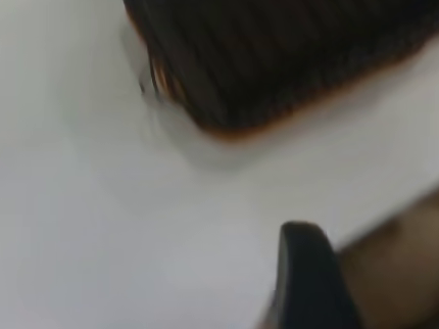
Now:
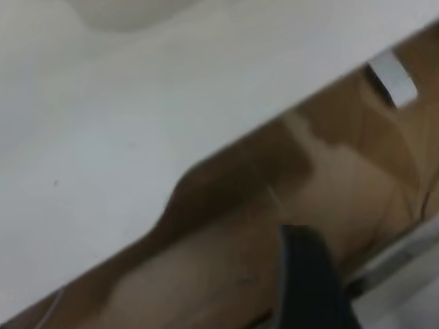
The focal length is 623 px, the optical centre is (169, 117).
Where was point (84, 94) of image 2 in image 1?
[199, 228]
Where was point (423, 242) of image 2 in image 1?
out of view
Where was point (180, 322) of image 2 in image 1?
out of view
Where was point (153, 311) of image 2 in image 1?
out of view
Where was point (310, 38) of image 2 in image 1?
[384, 172]
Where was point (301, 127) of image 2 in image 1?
hidden
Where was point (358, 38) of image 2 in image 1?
[426, 169]
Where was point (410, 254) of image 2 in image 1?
out of view
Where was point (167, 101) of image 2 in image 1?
[266, 232]
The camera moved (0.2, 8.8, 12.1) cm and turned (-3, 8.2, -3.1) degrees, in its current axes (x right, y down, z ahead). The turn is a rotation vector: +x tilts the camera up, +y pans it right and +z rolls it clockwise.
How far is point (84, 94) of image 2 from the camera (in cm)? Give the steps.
Match in image 1: (199, 228)
Lens distortion: small
With the camera's turn undone = (199, 228) rotated by (3, -8.2, 3.1) degrees = (105, 194)
Disparity in y = 194 - 94 = 100 px
Pixels from centre = 194 - 117 = 77 px
Depth = (focal length · move down - pixels from centre · move ahead) / disparity = (623 · 8.8 - 77 · 12.1) / 100 = (5482.4 - 931.7) / 100 = 4550.7 / 100 = 45.5 cm
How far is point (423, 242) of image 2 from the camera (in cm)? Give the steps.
Match in image 1: out of view, so can't triangulate
Depth ≈ 125.7 cm
